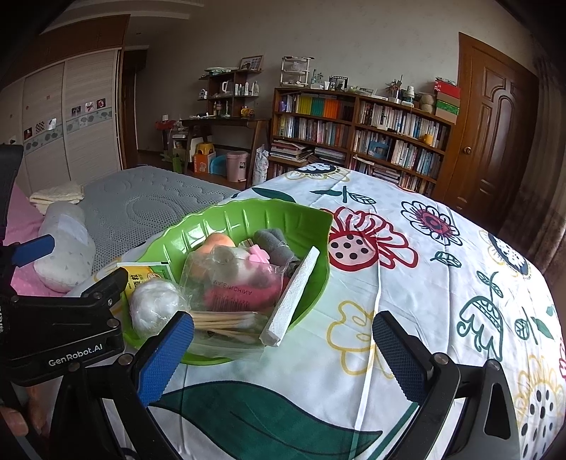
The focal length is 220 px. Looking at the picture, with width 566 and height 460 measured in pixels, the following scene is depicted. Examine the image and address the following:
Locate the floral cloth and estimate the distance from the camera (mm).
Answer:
[407, 283], 236 mm

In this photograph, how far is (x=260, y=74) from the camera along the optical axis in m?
1.82

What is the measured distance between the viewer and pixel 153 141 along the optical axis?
10.468ft

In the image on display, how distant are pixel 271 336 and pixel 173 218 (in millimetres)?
950

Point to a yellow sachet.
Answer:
[145,274]

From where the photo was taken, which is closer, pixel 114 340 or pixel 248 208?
pixel 114 340

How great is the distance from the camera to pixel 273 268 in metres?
0.19

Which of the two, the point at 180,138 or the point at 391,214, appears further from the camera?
the point at 180,138

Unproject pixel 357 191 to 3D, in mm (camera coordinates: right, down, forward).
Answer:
(154, -121, 435)

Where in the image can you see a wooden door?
(495, 134)

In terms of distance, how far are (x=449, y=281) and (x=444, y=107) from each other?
1.72 m

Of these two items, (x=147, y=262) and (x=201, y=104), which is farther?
(x=201, y=104)

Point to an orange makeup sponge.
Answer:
(215, 242)

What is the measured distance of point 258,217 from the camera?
0.28 meters

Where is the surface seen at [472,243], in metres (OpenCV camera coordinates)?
(0.383, -0.012, 0.324)

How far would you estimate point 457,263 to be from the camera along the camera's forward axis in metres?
0.27

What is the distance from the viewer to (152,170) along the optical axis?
1507mm

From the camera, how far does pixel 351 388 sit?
0.469 ft

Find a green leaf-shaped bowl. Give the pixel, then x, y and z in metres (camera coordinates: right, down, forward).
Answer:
[247,208], at (-0.048, -0.052, 0.277)

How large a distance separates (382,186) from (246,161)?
207.1 centimetres

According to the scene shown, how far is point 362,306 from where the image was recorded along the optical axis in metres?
0.21

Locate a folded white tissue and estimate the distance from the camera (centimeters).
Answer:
[293,296], 15.7 centimeters

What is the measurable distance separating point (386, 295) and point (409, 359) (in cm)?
16.5
